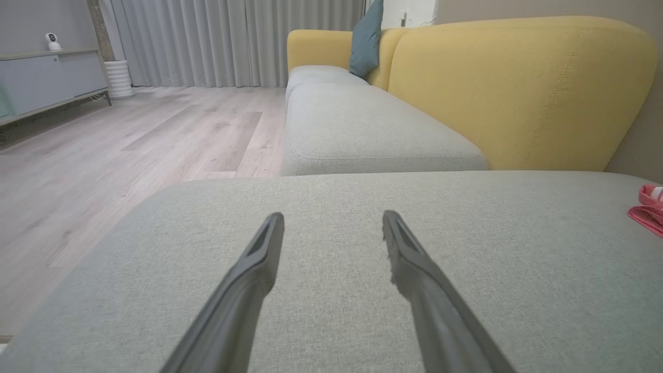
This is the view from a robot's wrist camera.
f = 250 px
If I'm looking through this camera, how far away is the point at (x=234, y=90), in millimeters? 3187 mm
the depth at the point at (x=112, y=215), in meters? 0.934 m
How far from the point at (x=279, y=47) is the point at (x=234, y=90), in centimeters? 81.9 cm
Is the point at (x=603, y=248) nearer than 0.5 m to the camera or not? yes
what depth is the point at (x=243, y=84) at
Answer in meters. 3.436 m
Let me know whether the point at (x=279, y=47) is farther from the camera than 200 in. no
